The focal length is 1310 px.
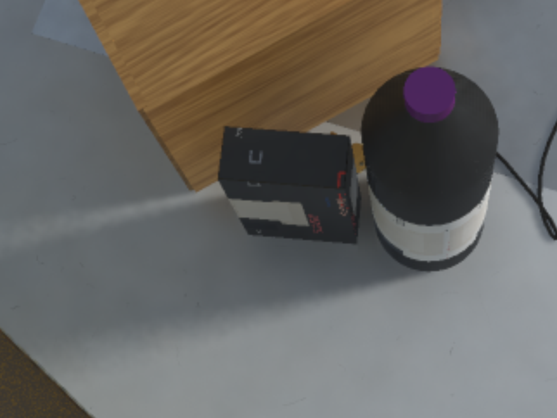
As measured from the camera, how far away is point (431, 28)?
1.027 m

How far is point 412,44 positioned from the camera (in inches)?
40.82

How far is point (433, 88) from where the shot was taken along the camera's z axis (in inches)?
30.31

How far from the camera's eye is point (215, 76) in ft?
2.946

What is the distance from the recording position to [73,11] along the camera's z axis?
114.9 centimetres

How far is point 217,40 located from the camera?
2.954 ft

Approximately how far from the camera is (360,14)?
92.9 centimetres

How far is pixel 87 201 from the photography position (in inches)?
43.46

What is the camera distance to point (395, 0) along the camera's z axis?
938mm
